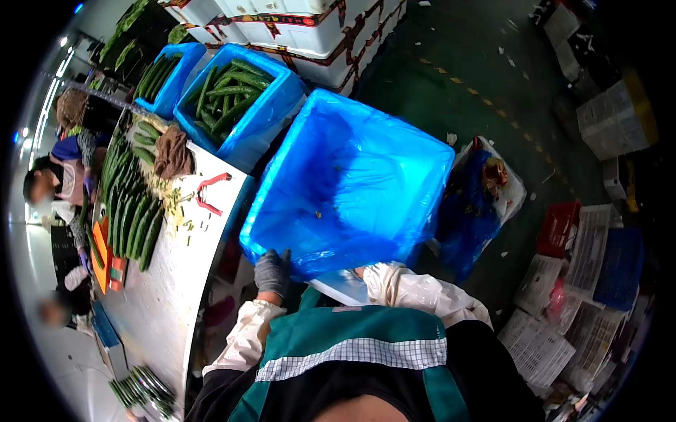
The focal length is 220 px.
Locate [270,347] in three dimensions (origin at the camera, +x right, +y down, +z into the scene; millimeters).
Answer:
(-92, 185, 244)

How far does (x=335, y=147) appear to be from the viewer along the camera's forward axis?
62.7cm

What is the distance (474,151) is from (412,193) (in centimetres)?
55.8

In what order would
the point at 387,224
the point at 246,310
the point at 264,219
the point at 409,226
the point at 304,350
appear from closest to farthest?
the point at 304,350
the point at 246,310
the point at 409,226
the point at 264,219
the point at 387,224

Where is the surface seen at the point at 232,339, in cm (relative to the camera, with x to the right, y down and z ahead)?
(-20.4, 24.6, 32.9)

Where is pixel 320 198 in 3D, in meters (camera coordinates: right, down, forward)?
(-0.053, -0.043, 0.654)

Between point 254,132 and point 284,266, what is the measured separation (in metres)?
0.420

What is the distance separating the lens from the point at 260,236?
1.677 ft

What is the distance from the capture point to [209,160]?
0.498m

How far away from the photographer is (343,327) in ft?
0.827

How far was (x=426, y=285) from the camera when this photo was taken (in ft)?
1.072

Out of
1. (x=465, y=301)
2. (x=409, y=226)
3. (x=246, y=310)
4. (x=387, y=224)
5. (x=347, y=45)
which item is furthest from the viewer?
(x=347, y=45)

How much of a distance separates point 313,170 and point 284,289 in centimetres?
36.7

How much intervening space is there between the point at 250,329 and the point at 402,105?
4.249 ft

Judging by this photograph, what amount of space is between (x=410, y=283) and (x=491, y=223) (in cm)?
73.4

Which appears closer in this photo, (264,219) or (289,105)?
(264,219)

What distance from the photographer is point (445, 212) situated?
929mm

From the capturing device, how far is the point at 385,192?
0.630 meters

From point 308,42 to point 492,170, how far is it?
92.3 cm

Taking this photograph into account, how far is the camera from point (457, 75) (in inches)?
42.81

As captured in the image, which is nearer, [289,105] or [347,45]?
[289,105]

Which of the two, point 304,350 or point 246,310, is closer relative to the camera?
point 304,350

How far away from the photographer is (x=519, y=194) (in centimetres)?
78.2
